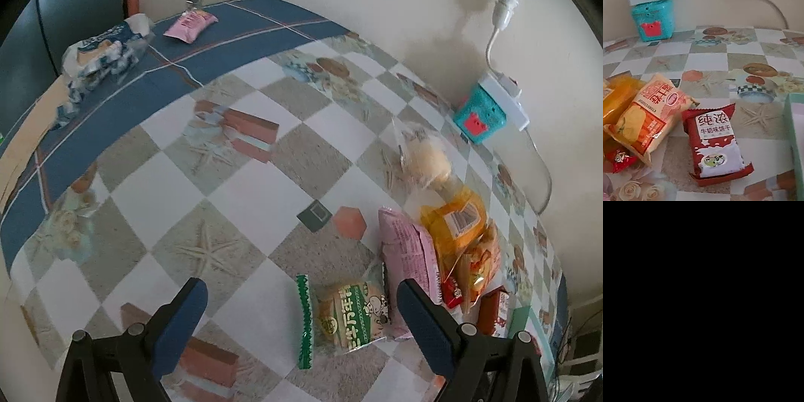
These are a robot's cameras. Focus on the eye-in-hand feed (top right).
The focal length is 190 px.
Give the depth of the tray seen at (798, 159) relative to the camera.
14.2 centimeters.
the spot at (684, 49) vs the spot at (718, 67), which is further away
The spot at (684, 49).
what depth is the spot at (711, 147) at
15.8 centimeters.
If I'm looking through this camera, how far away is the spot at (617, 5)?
41.5 centimeters.
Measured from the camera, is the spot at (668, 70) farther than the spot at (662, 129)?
Yep.
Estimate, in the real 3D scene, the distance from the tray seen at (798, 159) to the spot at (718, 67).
19.4 centimeters.
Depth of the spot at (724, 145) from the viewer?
15.9 centimeters.
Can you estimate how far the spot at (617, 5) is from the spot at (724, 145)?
45.4 centimeters.
